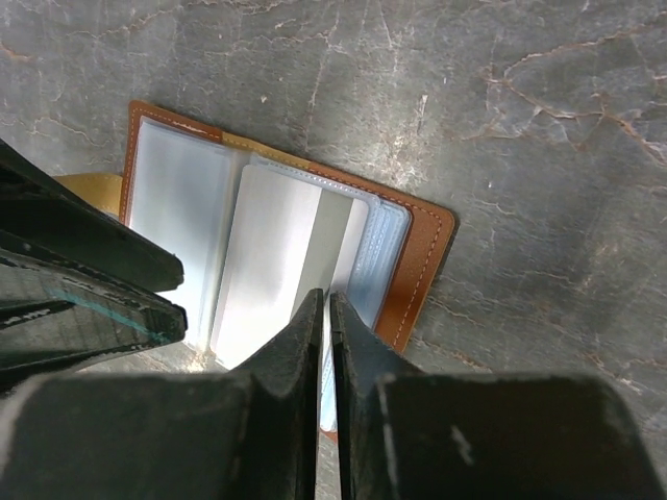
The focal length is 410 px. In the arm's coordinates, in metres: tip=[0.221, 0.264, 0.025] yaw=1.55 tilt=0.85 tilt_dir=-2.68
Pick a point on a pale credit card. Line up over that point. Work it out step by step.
Pale credit card: pixel (266, 260)
Where the gripper would land: (343, 290)
Error right in the picture ≈ -0.030 m
Error up in the picture ≈ 0.010 m
Picture right, in the arm's axes = (cos(yaw), sin(yaw)) = (cos(1.55), sin(1.55)) = (0.021, 1.000)
Picture up, in the arm's axes = (-sin(yaw), cos(yaw)) = (-1.000, 0.021)
Move = error right · picture right + error up · picture up = -0.030 · (0.021, 1.000) + 0.010 · (-1.000, 0.021) = (-0.011, -0.030) m
Target = tip + move = (0.221, 0.264) + (-0.011, -0.030) = (0.210, 0.234) m
Distance to move = √((-0.011)² + (-0.030)²) = 0.032 m
Lined up before moving (within 0.02 m)? 0.032 ≥ 0.02, so no
